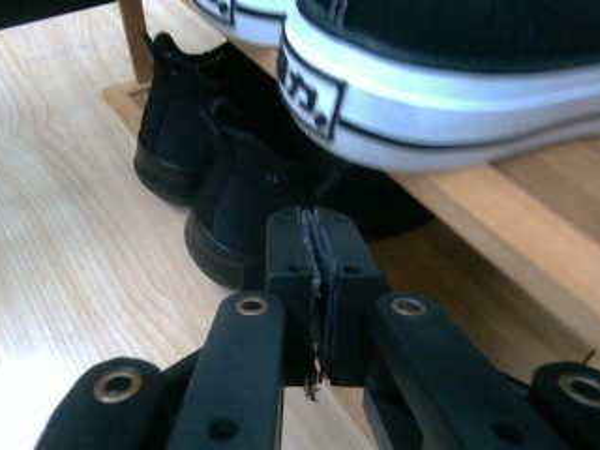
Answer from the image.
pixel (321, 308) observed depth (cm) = 8.4
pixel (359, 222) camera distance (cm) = 29.6
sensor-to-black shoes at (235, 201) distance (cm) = 24.0
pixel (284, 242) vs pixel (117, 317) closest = pixel (284, 242)
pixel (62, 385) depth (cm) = 24.1
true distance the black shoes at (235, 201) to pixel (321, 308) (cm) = 16.4
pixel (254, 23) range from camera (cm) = 13.7
